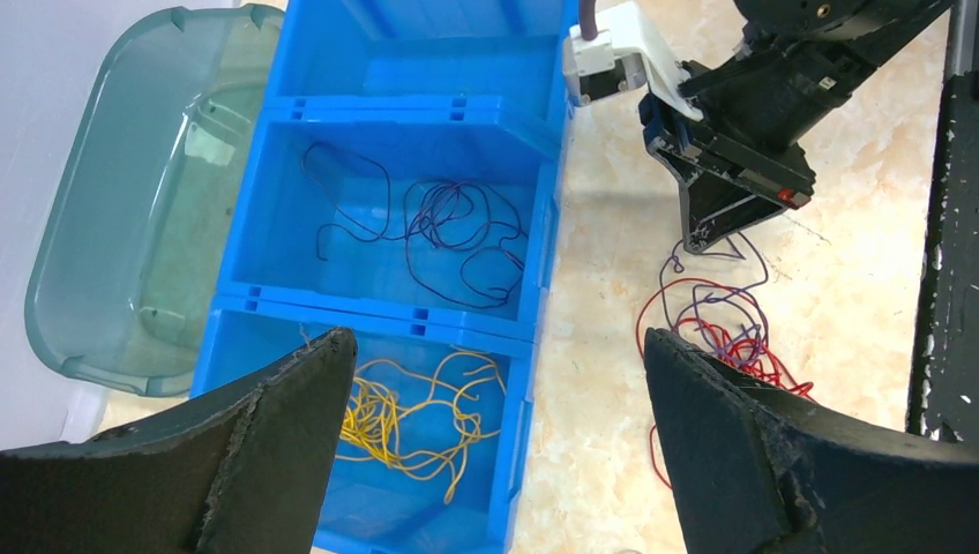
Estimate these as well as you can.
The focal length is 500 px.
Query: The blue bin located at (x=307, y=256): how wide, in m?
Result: 0.150 meters, roughly.
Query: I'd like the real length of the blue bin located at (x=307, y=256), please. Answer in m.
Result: Around 0.247 meters, longest side.
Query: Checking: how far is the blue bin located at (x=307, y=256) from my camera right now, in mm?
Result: Maybe 453 millimeters.
